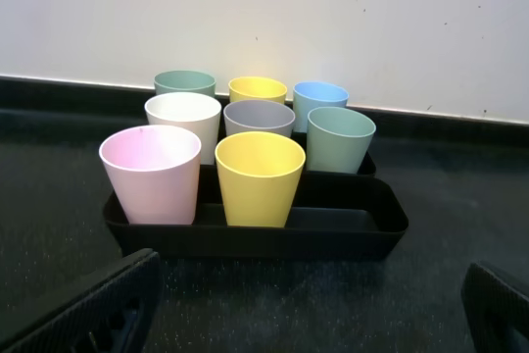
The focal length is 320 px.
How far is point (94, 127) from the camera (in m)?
0.452
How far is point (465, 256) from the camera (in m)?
0.325
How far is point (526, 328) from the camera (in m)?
0.062
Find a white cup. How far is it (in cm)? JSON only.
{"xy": [188, 111], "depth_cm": 35.5}
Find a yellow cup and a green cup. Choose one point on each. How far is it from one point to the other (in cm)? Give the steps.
Yellow cup: pixel (260, 157), depth: about 31.1 cm
Green cup: pixel (345, 147), depth: about 34.2 cm
Offset across the image: about 8.9 cm
Depth offset = 34.2 - 31.1 = 3.1 cm
Straight-line distance = sqrt(offset across the image^2 + depth offset^2) = sqrt(8.9^2 + 3.1^2) = 9.4 cm
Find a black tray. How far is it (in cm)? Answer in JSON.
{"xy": [347, 220], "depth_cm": 35.0}
